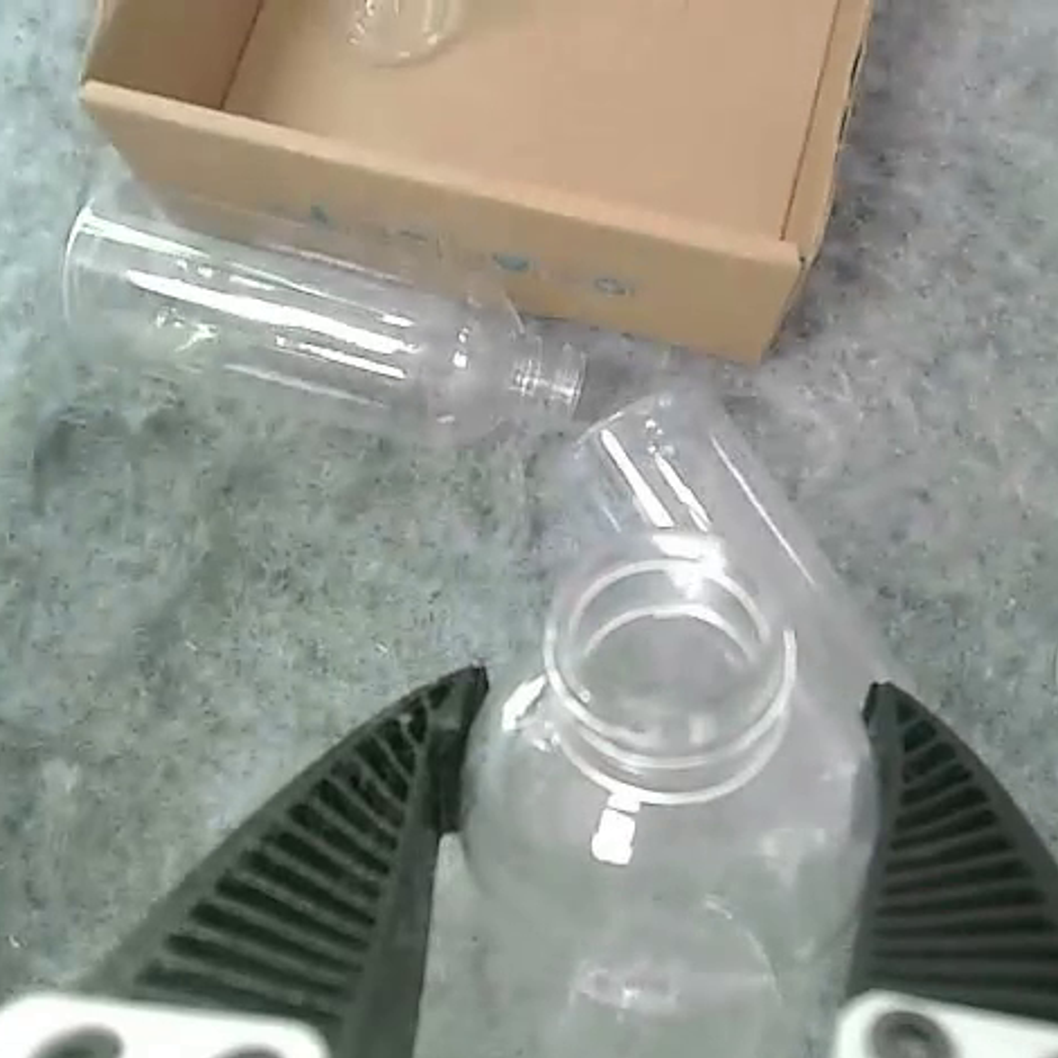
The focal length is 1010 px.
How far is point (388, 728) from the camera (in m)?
0.119
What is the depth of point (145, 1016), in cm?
7.5
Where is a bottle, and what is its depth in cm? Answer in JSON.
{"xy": [392, 359], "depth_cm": 25.8}
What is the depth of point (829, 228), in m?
0.284
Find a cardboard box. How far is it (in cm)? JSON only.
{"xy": [629, 156], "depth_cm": 28.5}
